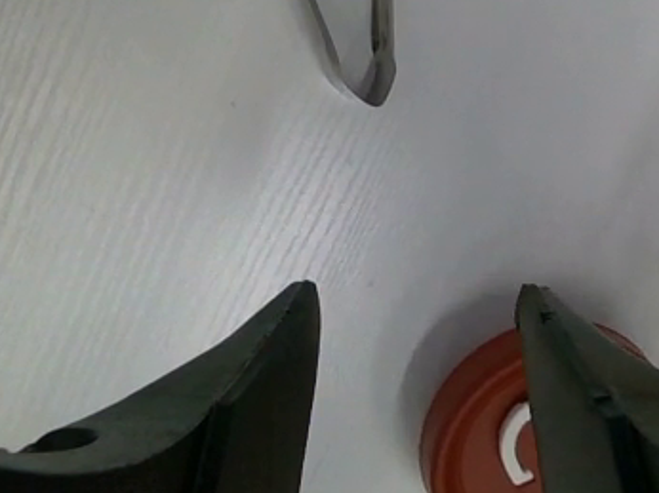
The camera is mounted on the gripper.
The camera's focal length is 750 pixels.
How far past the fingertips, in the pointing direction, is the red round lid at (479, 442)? 4.8 centimeters
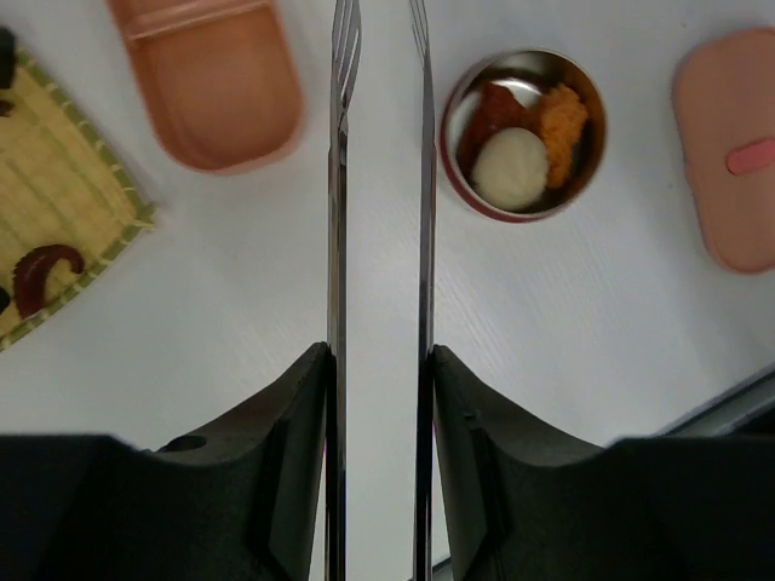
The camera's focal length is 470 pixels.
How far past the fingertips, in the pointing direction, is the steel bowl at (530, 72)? 25.2 centimeters
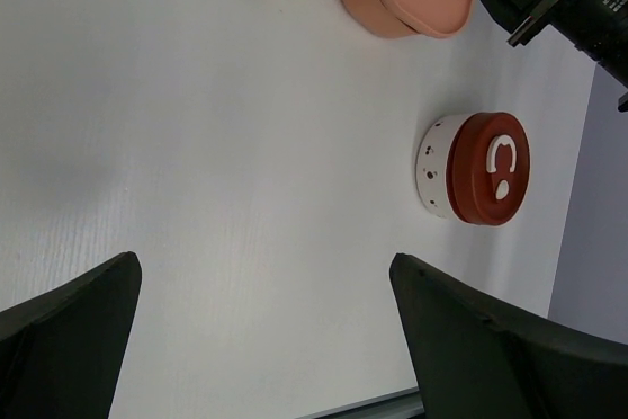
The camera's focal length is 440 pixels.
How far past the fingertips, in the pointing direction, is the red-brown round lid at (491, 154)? 23.3 centimeters
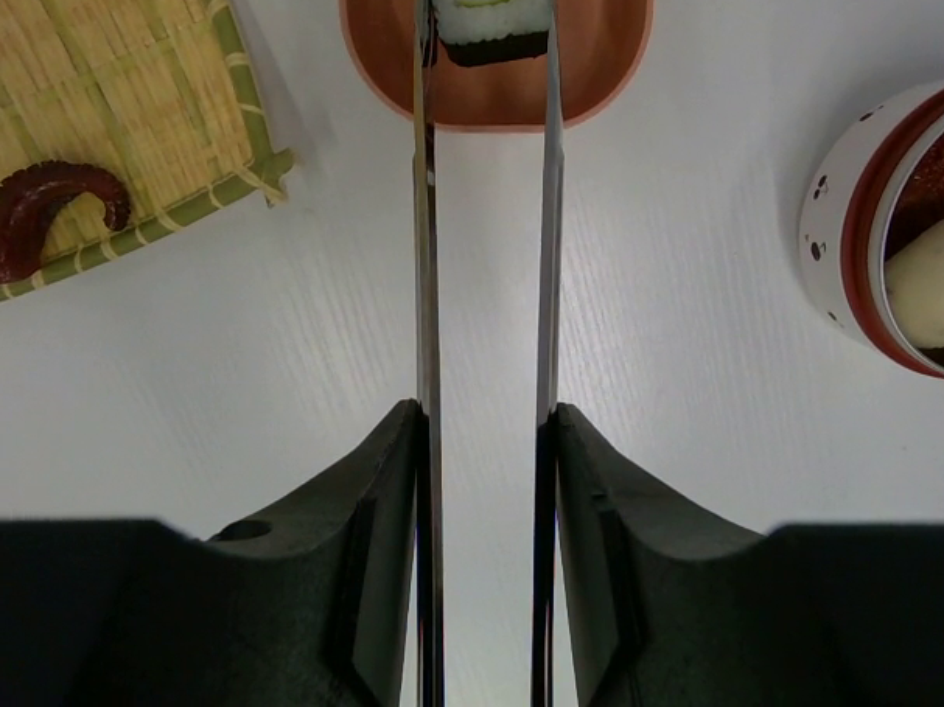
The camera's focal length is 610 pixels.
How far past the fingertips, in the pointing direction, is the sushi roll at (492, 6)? 12.4 centimeters
